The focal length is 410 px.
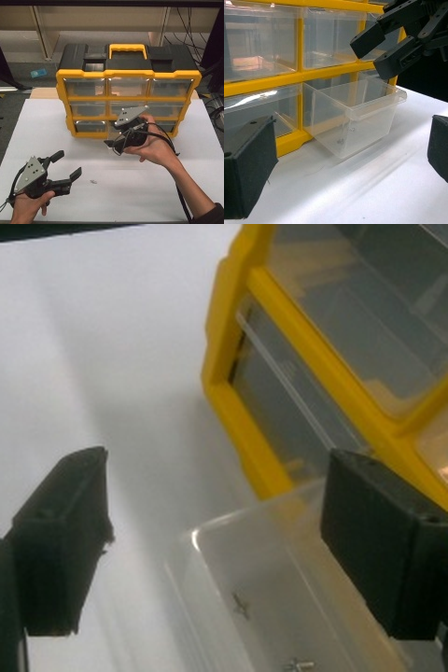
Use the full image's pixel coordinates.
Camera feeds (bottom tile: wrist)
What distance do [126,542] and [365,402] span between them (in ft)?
0.523

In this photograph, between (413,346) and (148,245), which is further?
(148,245)

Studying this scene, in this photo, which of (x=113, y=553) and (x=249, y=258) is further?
(x=113, y=553)

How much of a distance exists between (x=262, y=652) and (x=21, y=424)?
0.217m

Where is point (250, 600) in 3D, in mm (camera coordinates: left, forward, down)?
(-16, 248, 92)

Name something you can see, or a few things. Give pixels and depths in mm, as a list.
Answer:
- drawer [267, 596]: 252 mm

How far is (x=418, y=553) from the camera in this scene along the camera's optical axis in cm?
7.4

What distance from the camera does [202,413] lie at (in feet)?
1.037

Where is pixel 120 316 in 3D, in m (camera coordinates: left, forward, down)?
(0.093, 0.353, -0.117)

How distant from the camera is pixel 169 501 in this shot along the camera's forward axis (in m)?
0.271

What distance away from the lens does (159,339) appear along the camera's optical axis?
349 millimetres

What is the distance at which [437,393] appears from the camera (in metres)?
0.159

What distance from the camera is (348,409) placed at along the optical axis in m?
0.195

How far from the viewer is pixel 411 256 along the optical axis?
15.8 cm

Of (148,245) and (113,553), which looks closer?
(113,553)

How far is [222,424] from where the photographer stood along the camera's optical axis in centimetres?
29.5

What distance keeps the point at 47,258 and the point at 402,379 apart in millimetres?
352

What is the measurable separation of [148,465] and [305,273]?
156 millimetres
